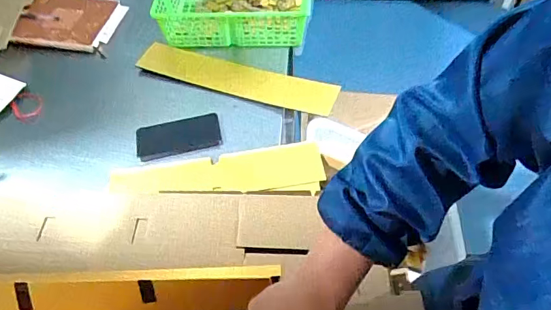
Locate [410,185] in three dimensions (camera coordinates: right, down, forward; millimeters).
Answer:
(120, 27, 386)

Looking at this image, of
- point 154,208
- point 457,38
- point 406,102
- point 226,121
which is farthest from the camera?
point 457,38

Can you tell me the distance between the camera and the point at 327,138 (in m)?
1.164

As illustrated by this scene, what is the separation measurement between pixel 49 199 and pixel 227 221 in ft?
1.146

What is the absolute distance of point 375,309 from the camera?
0.526 meters

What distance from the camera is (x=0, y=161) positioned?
76.7cm

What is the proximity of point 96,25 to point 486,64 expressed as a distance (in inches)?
34.28

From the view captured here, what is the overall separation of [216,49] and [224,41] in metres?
0.026

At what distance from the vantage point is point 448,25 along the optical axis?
1.968m

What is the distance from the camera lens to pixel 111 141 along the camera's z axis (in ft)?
2.602

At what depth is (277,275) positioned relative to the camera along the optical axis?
0.475 metres

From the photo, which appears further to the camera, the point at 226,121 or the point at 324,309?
the point at 226,121

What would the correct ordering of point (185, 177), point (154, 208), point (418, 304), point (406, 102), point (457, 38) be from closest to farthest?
point (406, 102), point (418, 304), point (154, 208), point (185, 177), point (457, 38)

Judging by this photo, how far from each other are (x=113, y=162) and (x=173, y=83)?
216 mm

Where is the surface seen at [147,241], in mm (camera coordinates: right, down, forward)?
(-181, 121, 585)

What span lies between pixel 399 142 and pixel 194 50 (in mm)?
645

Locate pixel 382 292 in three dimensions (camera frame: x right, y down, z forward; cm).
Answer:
(13.0, 16.8, 53.6)

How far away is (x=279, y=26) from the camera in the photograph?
2.897ft

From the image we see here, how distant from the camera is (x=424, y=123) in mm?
375

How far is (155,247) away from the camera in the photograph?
22.87 inches

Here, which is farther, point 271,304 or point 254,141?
point 254,141

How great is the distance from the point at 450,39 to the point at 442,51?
0.208 feet

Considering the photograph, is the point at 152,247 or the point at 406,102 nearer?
the point at 406,102
